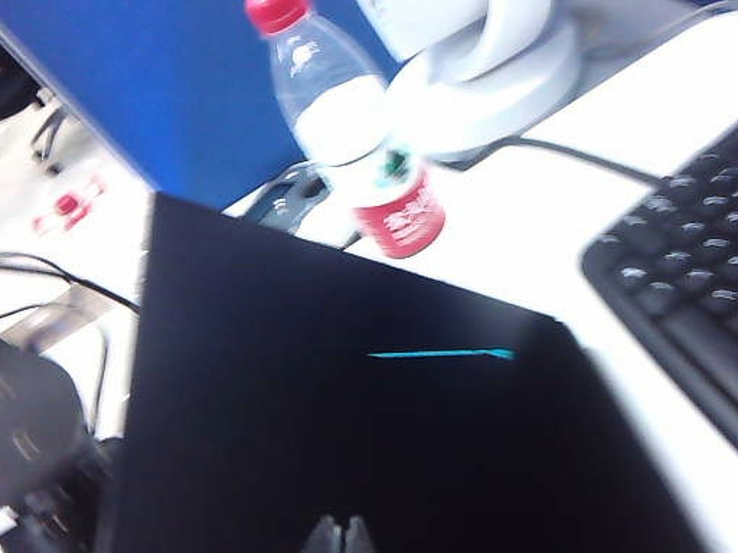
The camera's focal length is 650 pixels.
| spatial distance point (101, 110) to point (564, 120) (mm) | 477 |
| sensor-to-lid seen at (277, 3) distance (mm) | 343 |
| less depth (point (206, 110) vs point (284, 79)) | point (284, 79) |
